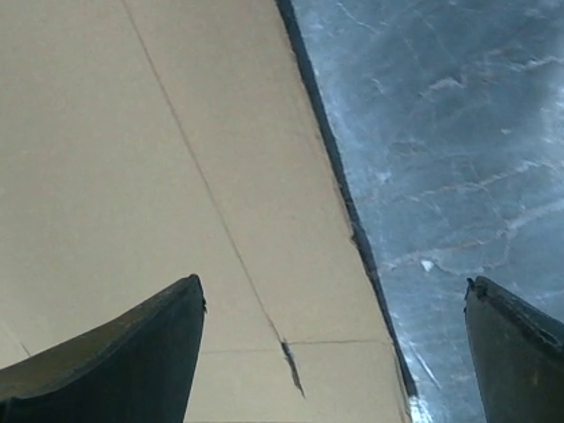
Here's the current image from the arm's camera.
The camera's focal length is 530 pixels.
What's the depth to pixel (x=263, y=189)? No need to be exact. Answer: 0.23 metres
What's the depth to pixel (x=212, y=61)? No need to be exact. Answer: 0.21 metres
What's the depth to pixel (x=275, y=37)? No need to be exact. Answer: 0.19 metres
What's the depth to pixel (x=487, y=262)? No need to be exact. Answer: 0.21 metres
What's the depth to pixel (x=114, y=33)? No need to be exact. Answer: 0.22 metres
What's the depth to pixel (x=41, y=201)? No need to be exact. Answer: 0.28 metres
